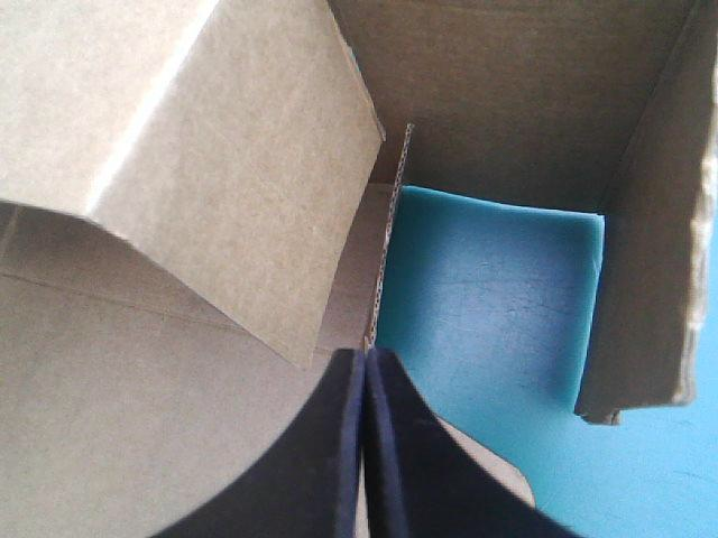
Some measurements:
For this photo, is pixel (568, 156) or pixel (57, 470) closer to the camera?
Answer: Pixel (568, 156).
Would you say pixel (651, 509) or pixel (246, 378) is farther from the camera?
Answer: Pixel (246, 378).
Depth of pixel (290, 377) from the viewer? Give it in cm.
Answer: ~29.8 cm.
Give the 3D distance separating pixel (651, 509) and pixel (246, 378). Give it in cm.
Answer: ~20.3 cm.
ok so pixel (518, 81) and pixel (582, 225), which one is further away from the camera in this shot
Answer: Pixel (582, 225).
